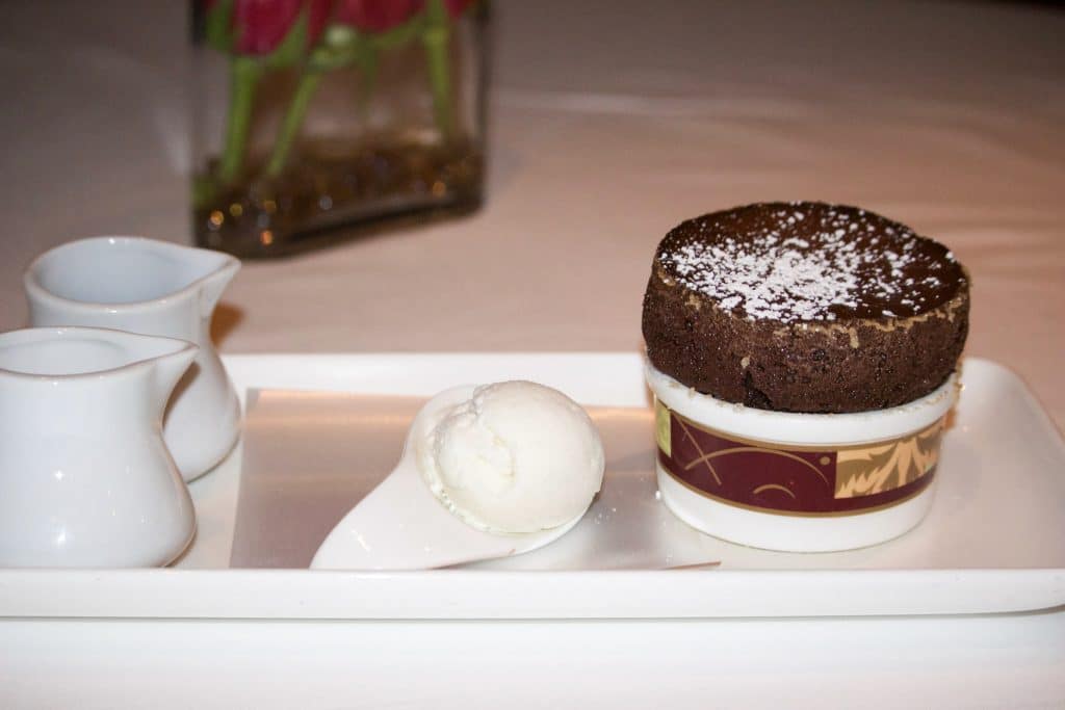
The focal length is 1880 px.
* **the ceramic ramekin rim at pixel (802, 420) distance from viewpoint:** 54.8 centimeters
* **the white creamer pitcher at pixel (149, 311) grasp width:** 6.5 centimeters
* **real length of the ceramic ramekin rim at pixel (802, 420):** 8.5 centimeters
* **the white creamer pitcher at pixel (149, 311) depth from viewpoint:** 56.6 centimeters
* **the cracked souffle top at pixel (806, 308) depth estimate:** 54.9 centimeters
